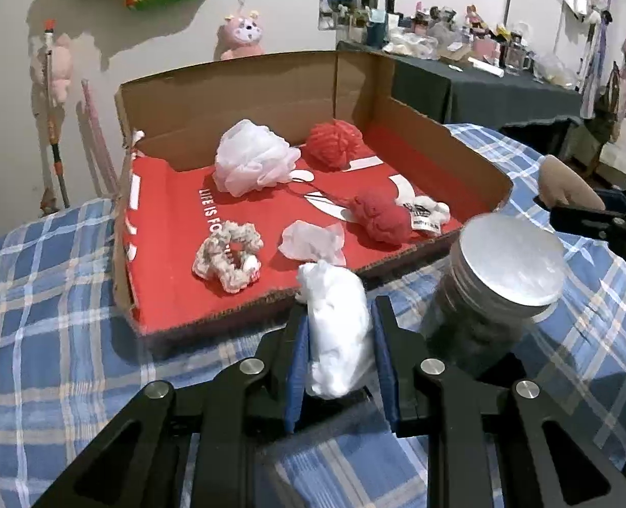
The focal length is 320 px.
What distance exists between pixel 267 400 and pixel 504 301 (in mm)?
93

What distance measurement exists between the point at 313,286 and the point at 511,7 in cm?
226.1

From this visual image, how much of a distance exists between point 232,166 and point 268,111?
12.1cm

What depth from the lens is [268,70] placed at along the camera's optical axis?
341 mm

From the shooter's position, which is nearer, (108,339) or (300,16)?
(108,339)

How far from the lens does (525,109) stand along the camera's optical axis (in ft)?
3.08

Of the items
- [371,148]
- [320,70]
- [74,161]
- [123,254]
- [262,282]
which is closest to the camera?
[123,254]

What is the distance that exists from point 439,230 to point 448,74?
0.77 meters

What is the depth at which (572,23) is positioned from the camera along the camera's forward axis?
962mm

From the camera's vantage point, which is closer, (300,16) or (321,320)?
(321,320)

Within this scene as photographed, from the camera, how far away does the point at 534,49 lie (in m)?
1.15

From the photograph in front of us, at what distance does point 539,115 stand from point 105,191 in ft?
6.29

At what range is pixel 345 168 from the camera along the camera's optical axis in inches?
15.69

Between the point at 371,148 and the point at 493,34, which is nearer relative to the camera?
the point at 371,148

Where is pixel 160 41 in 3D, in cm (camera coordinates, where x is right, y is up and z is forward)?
(-57.7, 74.8, 85.4)

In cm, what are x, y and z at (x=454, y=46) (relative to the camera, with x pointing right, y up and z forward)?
(53.7, 79.6, 93.5)

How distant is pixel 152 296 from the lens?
218mm

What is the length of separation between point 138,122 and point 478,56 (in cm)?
148.8

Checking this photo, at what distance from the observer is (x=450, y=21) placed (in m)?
1.09

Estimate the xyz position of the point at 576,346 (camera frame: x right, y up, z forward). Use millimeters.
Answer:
(235, -92, 204)

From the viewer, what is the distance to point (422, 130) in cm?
36.3

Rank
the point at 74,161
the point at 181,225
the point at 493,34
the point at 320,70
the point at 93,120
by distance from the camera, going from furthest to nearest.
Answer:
the point at 493,34, the point at 74,161, the point at 93,120, the point at 320,70, the point at 181,225

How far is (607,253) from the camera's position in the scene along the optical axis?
0.28m
